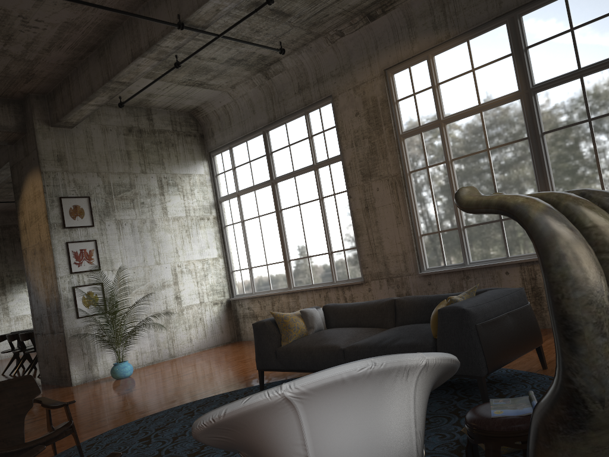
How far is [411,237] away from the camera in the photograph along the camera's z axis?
854cm

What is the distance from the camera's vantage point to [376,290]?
911cm

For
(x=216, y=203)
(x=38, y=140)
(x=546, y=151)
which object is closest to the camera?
(x=546, y=151)

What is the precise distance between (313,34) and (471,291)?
5.83m

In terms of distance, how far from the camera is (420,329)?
5052 mm

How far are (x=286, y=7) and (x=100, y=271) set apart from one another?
5748mm

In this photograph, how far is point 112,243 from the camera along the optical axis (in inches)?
399

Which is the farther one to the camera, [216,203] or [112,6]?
[216,203]

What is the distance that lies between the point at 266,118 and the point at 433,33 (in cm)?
387

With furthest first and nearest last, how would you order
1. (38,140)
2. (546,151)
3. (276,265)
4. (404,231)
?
(276,265) > (38,140) > (404,231) > (546,151)

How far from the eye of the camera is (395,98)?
28.2 ft

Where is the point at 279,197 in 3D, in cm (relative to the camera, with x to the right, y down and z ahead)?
(-50, -98, 1067)

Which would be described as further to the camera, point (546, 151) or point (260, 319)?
point (260, 319)

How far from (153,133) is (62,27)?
12.6 ft

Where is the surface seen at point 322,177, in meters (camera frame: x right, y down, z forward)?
(0.34, -1.27, 9.84)

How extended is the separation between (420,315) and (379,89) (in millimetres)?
4565

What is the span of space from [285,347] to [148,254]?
562cm

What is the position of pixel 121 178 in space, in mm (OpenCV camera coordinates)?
(-3649, -1326, 10484)

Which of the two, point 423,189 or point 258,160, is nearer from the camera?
point 423,189

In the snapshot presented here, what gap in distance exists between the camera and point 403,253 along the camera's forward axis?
342 inches

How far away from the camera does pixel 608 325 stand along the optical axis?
1145 millimetres

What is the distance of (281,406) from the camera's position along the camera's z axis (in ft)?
5.44

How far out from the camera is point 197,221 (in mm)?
11624
